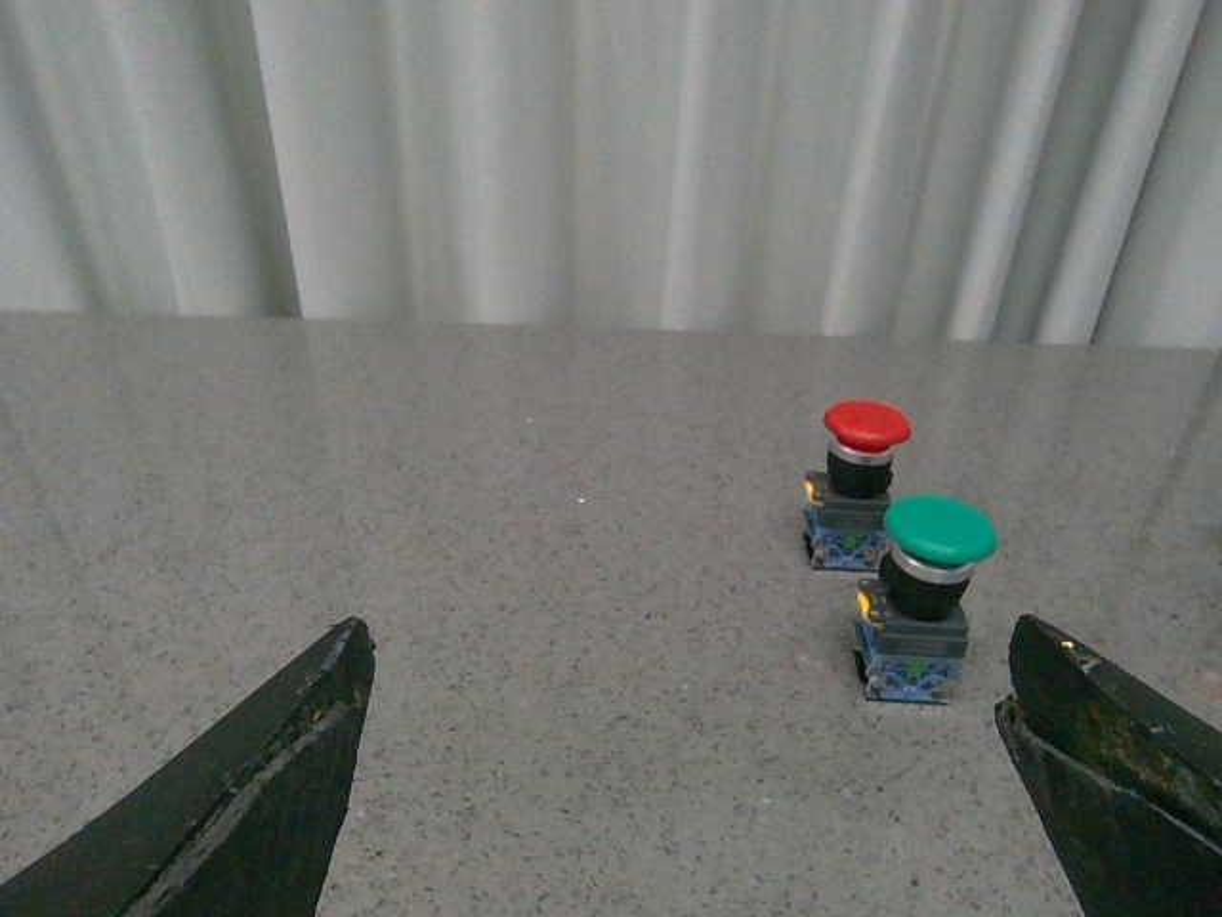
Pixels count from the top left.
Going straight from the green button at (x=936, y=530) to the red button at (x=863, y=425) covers 8.3 cm.
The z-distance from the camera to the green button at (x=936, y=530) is 26.4 cm.
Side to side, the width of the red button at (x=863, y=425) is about 3.6 cm.
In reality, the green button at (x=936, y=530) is 3.5 cm wide.
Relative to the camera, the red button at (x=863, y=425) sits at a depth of 33.6 cm.
